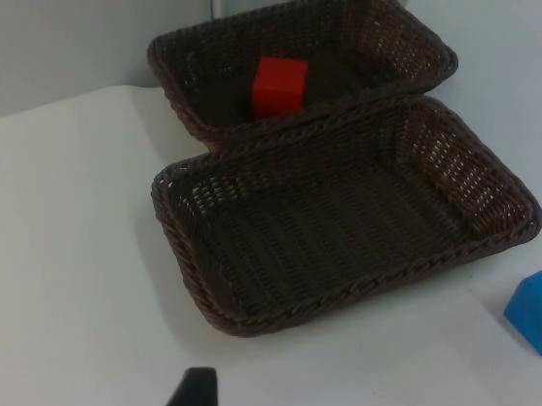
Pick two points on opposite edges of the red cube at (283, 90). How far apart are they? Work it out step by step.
Physical size ≈ 4.9 cm
Opposite edges: (253, 87), (302, 92)
Size in pixels = √((302 - 253)² + (92 - 87)²) = 49 px
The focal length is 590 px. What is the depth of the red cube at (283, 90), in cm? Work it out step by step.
Distance from the camera = focal length × physical size / size in pixels = 590 × 4.9 / 49 = 59.0 cm
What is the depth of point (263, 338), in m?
0.492
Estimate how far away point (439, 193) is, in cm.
56.8
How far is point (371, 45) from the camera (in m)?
0.706
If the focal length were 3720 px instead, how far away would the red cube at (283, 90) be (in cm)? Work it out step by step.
Distance from the camera = focal length × physical size / size in pixels = 3720 × 4.9 / 49 = 372.0 cm
